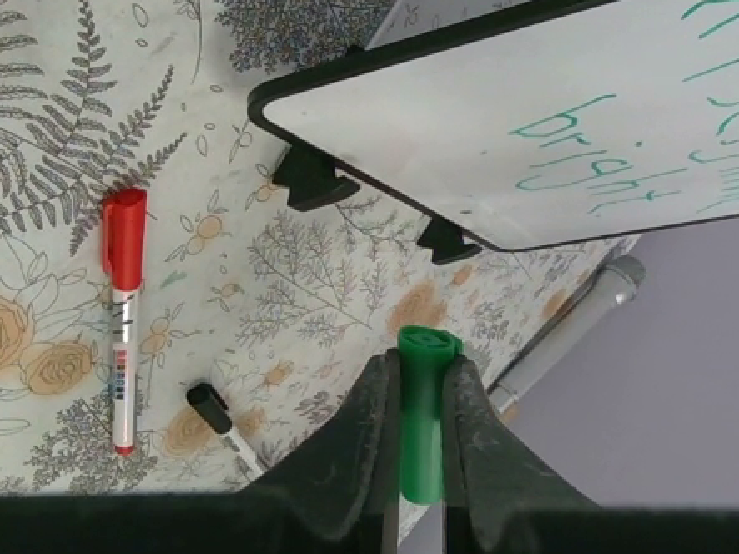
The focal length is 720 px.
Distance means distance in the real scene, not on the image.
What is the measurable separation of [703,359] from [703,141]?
556 millimetres

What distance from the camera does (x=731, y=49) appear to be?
0.226 metres

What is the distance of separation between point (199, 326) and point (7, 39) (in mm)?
163

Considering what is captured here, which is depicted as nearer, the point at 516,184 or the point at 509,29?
the point at 509,29

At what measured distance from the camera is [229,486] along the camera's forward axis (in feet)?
1.481

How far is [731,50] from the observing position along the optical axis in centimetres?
22.8

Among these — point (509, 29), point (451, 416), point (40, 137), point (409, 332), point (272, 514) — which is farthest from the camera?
point (40, 137)

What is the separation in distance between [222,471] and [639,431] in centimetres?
53.2

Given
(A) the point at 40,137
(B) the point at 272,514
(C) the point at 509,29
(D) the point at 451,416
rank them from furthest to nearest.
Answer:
1. (A) the point at 40,137
2. (C) the point at 509,29
3. (D) the point at 451,416
4. (B) the point at 272,514

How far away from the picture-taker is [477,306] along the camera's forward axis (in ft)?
1.923

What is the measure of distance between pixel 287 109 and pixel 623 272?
589mm

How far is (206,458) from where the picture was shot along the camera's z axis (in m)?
0.416

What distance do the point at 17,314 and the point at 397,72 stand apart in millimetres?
162

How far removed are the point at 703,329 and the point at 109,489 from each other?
0.673 m

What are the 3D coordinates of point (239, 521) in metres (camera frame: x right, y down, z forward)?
(-0.006, 0.011, 0.034)

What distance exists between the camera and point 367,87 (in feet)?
0.805

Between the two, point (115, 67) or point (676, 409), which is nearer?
point (115, 67)

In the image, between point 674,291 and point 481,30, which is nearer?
point 481,30

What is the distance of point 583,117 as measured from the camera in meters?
0.277

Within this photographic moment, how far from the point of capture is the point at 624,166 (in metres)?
0.336

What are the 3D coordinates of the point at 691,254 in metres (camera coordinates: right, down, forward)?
(0.388, -0.027, 0.830)

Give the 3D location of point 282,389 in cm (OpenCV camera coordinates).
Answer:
(-5.0, 6.7, 43.5)

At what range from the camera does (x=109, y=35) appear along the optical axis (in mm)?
235
